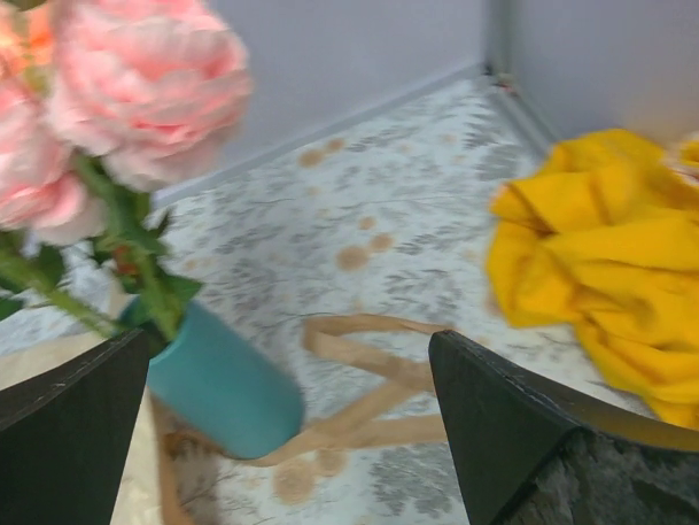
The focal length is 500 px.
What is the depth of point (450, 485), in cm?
43.6
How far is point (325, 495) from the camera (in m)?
0.467
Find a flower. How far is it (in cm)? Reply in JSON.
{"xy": [153, 85], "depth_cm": 15.8}
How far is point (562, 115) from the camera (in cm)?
62.4
